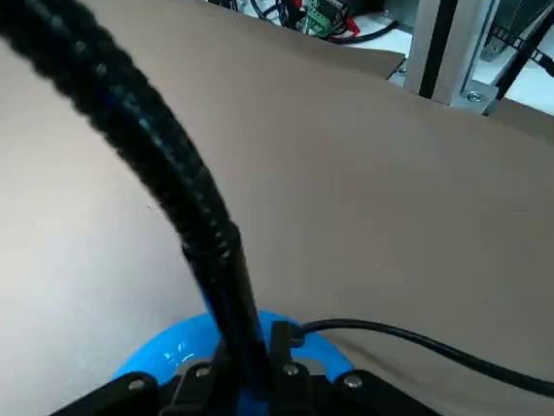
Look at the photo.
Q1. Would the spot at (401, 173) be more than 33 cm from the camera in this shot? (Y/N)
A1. N

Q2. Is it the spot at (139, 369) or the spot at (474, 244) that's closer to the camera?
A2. the spot at (139, 369)

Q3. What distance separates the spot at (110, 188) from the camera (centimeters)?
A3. 27.0 cm

